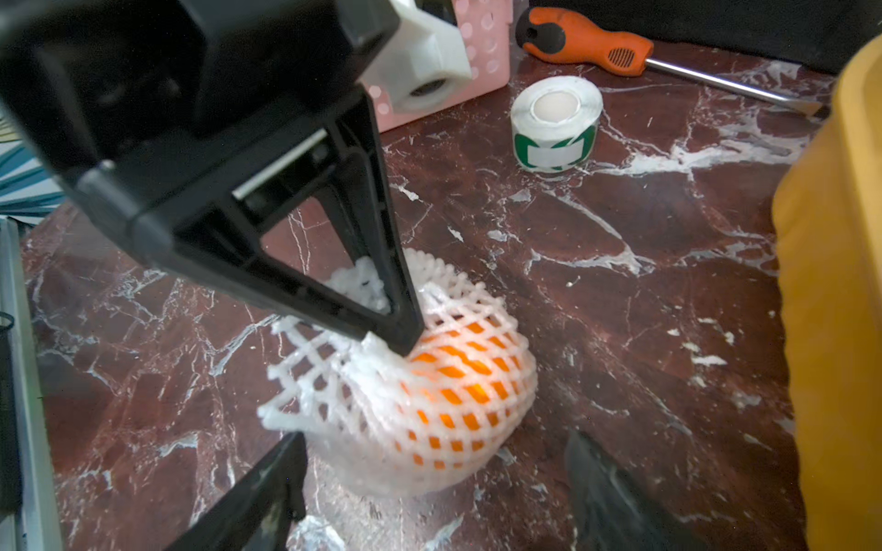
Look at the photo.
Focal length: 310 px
Question: Fingertips: closer than 100 millimetres to the screwdriver at x=556, y=33? (Y/N)
Answer: N

Question: Tell me how to nudge the arm so it's aiming right at the pink perforated plastic basket at x=482, y=25. [millimeters]
Answer: right: 31; up: 133

Question: Tell me the up/down offset of the green-and-white tape roll at x=556, y=109 relative to the end effector's line of sight in the wrist image. [millimeters]
Answer: up: 86

Question: Which way is the green-and-white tape roll at x=556, y=109, left or right of the gripper jaws?
Answer: right

Question: Along the approach direction, how far must the gripper still advance to reach the green-and-white tape roll at x=556, y=109 in millimeters? Digits only.
Answer: 156

